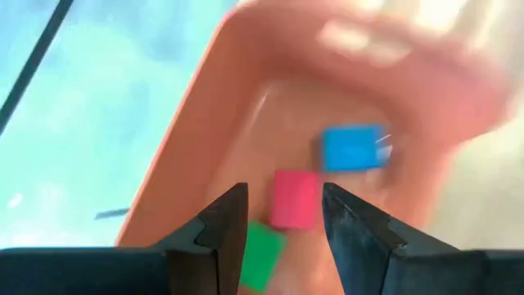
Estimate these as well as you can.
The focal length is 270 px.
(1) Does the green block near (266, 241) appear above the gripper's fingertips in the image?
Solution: No.
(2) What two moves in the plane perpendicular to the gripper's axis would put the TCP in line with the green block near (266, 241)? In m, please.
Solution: Left by 0.009 metres and down by 0.056 metres.
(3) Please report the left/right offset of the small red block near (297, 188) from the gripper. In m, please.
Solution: Right by 0.011 metres.
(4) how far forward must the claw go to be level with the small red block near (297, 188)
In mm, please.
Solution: 51 millimetres.
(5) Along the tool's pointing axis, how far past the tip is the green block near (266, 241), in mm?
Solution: 41 millimetres.
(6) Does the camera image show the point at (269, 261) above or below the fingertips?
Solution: Below.
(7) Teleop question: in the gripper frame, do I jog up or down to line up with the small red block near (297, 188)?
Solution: Down.
